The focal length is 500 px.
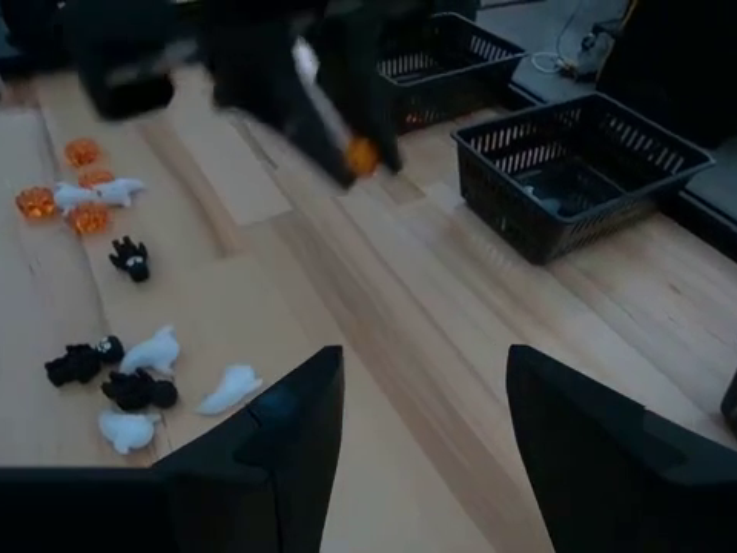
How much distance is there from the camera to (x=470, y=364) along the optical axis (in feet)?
0.902

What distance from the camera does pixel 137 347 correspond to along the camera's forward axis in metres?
0.261

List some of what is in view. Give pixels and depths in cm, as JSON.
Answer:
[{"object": "orange trinket", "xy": [361, 154], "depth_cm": 24.5}]

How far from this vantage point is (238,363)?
0.874ft

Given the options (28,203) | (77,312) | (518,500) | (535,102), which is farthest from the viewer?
(535,102)

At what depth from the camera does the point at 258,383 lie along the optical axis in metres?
0.258

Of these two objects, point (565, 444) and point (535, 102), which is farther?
point (535, 102)

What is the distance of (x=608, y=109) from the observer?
0.393m

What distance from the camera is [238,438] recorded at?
0.065 meters

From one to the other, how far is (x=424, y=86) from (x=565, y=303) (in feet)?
0.699

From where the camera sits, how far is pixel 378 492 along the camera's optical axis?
8.81 inches

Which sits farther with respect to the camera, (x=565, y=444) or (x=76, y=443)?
(x=76, y=443)

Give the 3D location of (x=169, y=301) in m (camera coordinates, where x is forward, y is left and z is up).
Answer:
(0.293, 0.116, -0.015)

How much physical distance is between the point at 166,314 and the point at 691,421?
0.292m

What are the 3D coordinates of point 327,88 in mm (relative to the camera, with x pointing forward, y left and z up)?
(262, 21, 98)

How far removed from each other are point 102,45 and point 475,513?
24.3cm

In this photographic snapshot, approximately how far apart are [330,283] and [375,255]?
0.126 feet

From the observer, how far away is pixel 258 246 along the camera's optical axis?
330 millimetres
